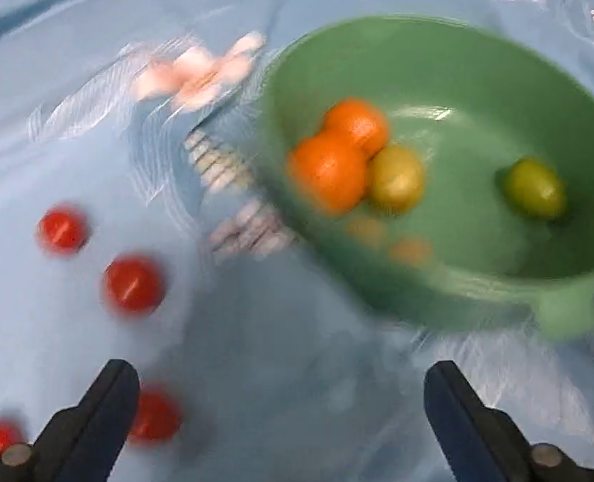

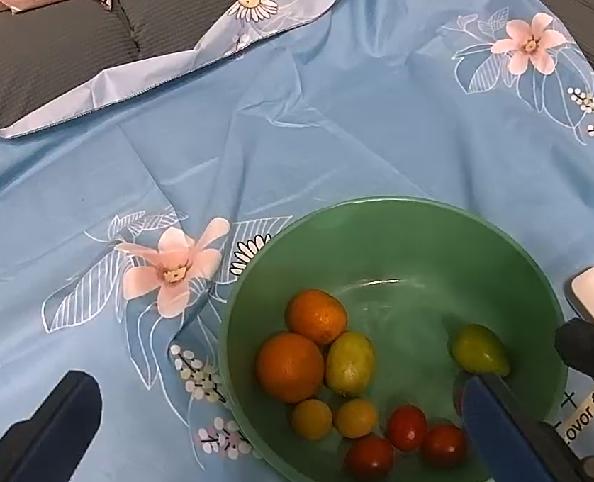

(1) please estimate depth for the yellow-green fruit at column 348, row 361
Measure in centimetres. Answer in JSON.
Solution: {"result_cm": 26.8}
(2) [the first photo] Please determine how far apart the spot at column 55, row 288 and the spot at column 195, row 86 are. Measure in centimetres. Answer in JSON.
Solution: {"result_cm": 16.3}
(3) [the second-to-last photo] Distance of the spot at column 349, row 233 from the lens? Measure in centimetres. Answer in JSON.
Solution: {"result_cm": 15.0}
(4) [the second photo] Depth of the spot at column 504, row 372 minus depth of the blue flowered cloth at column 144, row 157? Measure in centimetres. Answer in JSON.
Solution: {"result_cm": -20.4}
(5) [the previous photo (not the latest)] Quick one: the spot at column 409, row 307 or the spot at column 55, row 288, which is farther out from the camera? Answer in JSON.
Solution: {"result": "spot at column 55, row 288"}
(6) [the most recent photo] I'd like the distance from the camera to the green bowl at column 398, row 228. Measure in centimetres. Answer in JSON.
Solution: {"result_cm": 30.5}
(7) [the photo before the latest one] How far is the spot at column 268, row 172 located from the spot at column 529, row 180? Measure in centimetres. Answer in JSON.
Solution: {"result_cm": 15.7}
